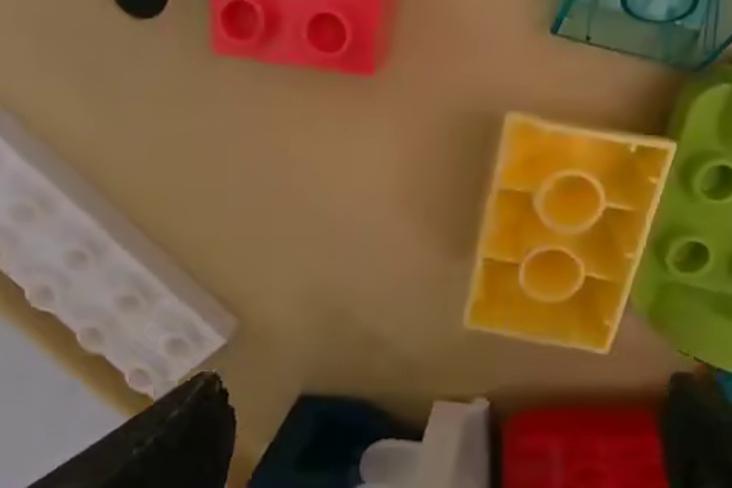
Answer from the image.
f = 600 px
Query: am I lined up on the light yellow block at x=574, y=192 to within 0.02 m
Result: No.
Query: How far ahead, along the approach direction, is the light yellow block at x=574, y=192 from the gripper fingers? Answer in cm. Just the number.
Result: 3.6
